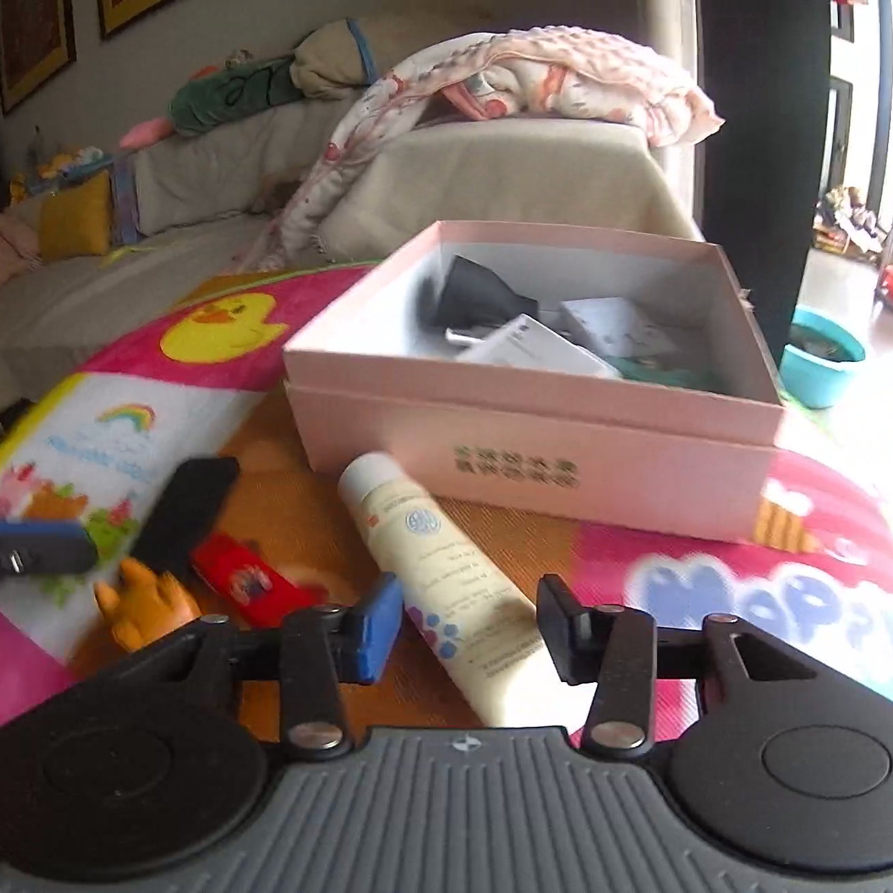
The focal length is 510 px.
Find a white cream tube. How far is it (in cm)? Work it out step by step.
Location: (453, 584)
Opposite edges: (418, 629), (499, 569)
Size in the image = √((499 − 418)² + (629 − 569)²) = 101 px
Real size ≈ 2.9 cm
Distance from the camera = focal length × real size ÷ size in the image = 510 × 2.9 ÷ 101 = 14.6 cm
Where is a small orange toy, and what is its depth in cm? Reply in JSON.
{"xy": [148, 608], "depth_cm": 13.7}
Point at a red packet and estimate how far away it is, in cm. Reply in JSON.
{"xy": [240, 581], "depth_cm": 17.9}
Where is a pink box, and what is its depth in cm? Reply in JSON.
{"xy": [529, 446], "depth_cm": 18.8}
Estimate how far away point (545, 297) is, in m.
0.338
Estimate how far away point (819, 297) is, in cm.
169.4
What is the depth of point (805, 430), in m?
0.254
